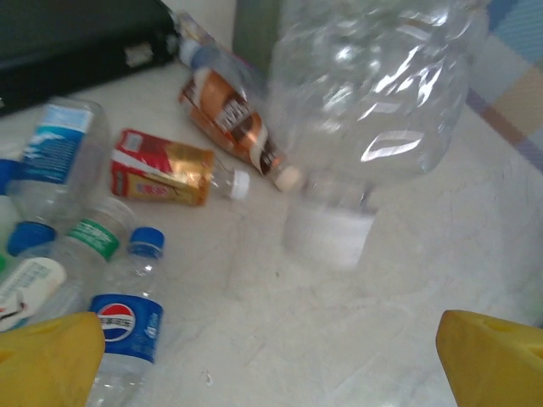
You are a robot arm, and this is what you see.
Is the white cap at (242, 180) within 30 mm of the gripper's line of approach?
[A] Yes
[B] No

B

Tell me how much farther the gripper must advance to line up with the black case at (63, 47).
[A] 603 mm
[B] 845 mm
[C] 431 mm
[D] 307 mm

D

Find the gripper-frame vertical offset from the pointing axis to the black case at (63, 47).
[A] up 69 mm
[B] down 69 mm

A

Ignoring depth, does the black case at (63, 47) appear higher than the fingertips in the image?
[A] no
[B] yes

B

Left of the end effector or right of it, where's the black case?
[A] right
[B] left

B

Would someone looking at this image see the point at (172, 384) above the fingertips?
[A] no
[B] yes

A

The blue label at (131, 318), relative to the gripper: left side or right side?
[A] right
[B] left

B

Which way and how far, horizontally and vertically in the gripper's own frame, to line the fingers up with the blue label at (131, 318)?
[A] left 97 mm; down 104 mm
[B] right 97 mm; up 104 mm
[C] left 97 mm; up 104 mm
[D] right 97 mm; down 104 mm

A

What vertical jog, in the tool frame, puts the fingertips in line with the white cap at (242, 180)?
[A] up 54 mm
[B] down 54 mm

B

